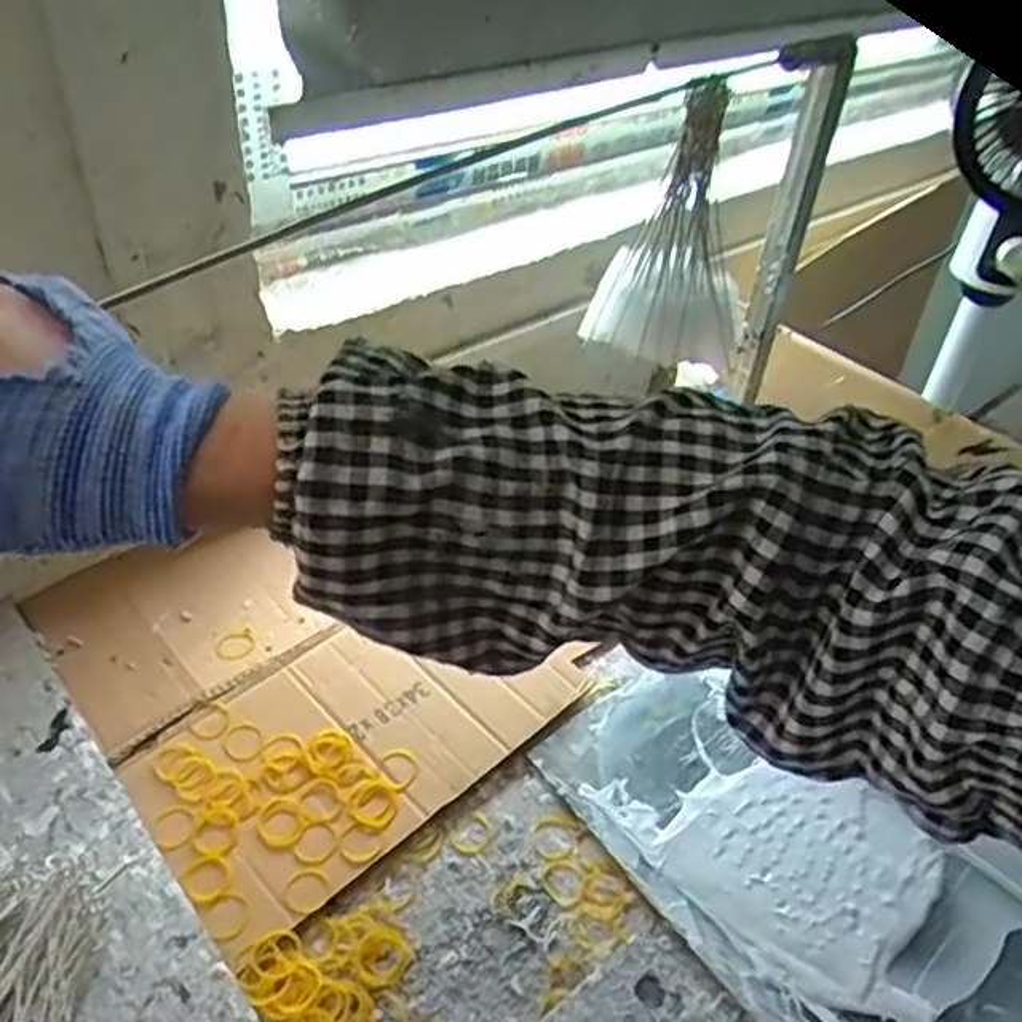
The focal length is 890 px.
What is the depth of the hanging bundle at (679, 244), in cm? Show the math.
Edges: (725, 79), (604, 346)
Physical span ≈ 22.3 cm
Apparent span = √((725 − 604)² + (346 − 79)²) = 293 px
Depth = focal length × physical span ÷ apparent span = 890 × 22.3 ÷ 293 = 67.7 cm
